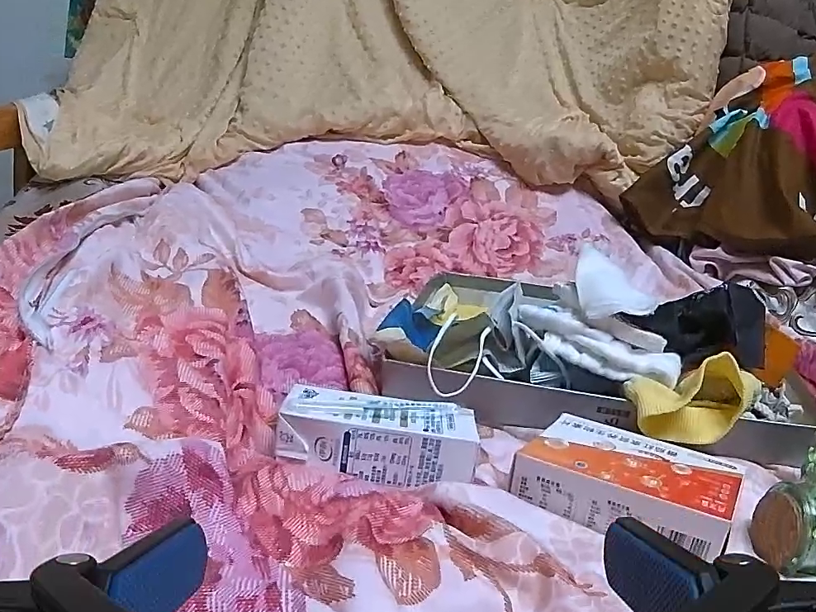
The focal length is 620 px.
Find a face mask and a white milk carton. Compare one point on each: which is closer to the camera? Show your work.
Face mask: pixel (481, 343), depth ≈ 43.7 cm
White milk carton: pixel (378, 442), depth ≈ 33.7 cm
Compare the depths: 33.7 < 43.7
Answer: white milk carton
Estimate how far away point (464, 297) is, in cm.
65.8
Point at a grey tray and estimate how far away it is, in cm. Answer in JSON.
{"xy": [531, 394], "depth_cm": 41.8}
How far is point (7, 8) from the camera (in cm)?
102.4
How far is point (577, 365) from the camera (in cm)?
42.4
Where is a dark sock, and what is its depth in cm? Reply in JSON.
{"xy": [713, 322], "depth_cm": 42.3}
